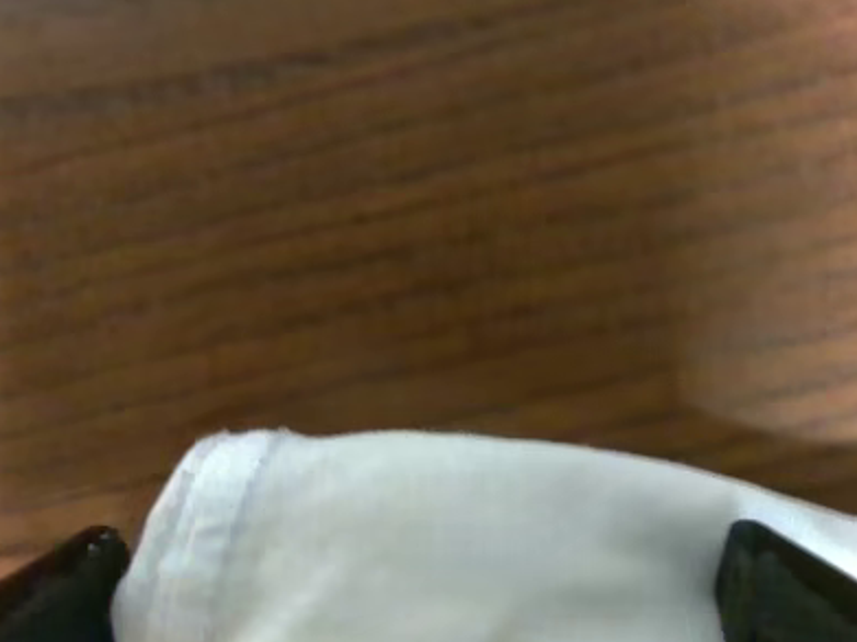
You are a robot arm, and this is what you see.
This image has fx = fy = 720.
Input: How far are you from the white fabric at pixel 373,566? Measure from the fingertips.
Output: Approx. 0.5 cm
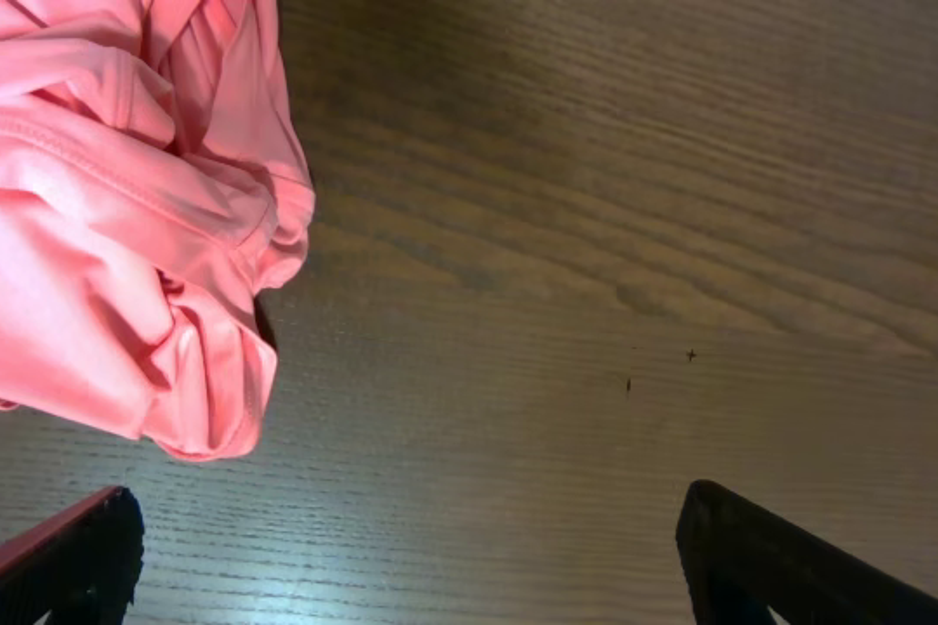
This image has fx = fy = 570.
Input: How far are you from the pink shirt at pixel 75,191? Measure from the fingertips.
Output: Approx. 14.5 cm
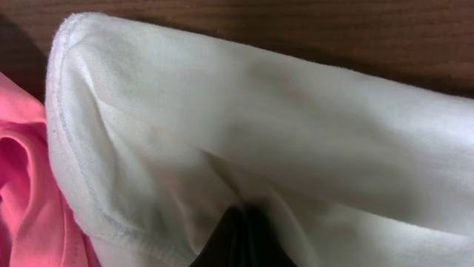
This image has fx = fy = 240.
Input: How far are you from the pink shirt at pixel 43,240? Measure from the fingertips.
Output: Approx. 7.3 cm
